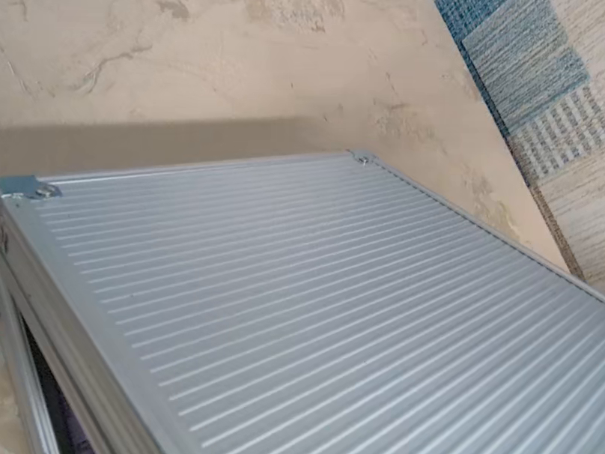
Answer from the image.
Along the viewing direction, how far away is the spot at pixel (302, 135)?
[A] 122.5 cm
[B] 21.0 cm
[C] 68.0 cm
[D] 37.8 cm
D
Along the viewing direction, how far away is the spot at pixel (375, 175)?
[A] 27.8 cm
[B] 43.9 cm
A
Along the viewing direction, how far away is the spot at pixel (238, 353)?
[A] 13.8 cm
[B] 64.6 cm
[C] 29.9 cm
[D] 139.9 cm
A
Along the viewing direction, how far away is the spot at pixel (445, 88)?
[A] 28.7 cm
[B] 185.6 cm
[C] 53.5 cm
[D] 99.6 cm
C
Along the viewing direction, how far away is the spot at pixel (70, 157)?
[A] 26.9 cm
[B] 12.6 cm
A
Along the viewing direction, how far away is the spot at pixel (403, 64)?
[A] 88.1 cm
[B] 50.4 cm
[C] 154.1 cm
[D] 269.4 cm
B
